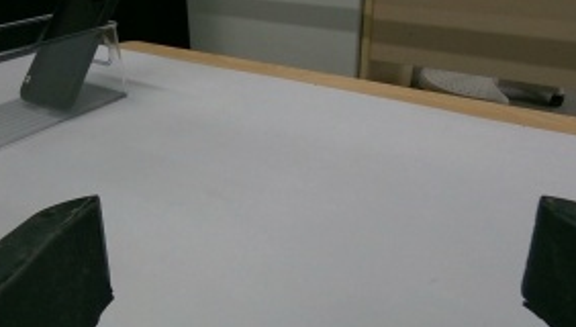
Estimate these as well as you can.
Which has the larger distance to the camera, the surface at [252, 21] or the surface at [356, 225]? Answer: The surface at [252, 21]
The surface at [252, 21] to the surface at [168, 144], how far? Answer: 144.7 cm
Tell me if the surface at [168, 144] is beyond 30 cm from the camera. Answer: Yes
